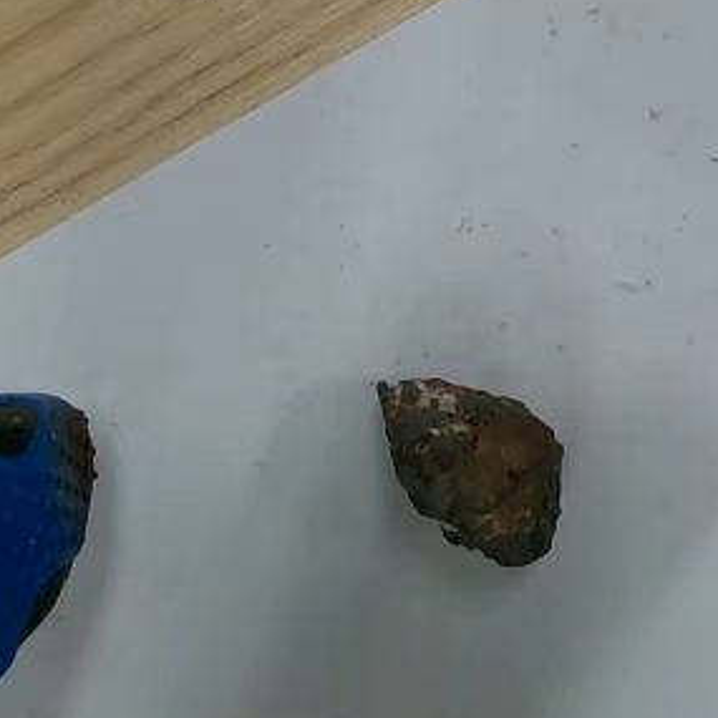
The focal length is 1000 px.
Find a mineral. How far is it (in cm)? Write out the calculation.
Location: (469, 467)
Opposite edges: (391, 449), (559, 497)
Apparent span = √((559 - 391)² + (497 - 449)²) = 175 px
Actual span ≈ 2.0 cm
Distance = focal length × actual span / apparent span = 1000 × 2.0 / 175 = 11.4 cm
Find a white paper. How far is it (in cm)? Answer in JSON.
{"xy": [653, 175], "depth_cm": 12.5}
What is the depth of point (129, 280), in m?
0.12
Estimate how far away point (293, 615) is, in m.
0.14
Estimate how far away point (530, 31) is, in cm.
11.9
